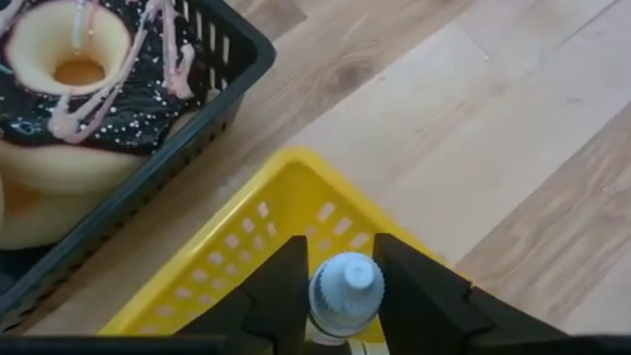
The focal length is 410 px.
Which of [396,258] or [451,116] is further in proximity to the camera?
[451,116]

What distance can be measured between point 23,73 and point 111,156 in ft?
0.112

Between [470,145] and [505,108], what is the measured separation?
0.029 meters

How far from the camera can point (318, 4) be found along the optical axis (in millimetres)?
209

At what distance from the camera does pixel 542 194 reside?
19.3 cm

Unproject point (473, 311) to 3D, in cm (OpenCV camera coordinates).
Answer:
(2.5, 2.1, 6.5)

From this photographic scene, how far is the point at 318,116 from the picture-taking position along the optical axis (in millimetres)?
191

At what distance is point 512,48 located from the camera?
0.703 feet

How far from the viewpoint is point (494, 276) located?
0.179 meters

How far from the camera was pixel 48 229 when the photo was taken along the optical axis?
0.136 meters

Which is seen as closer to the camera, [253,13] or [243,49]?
[243,49]

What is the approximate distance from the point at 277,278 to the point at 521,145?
6.53 inches

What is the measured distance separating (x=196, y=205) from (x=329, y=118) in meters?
0.072

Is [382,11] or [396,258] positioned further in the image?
[382,11]

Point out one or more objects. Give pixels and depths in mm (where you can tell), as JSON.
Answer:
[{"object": "yellow basket", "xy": [231, 263]}, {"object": "chocolate-iced donut", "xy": [65, 64], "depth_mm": 130}, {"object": "black basket", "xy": [216, 71], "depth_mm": 151}, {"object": "small dropper bottle", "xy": [342, 293], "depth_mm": 83}]

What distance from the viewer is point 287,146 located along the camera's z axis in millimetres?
185

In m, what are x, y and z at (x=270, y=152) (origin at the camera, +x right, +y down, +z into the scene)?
(-0.020, -0.011, 0.183)

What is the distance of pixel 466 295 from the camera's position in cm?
7.1
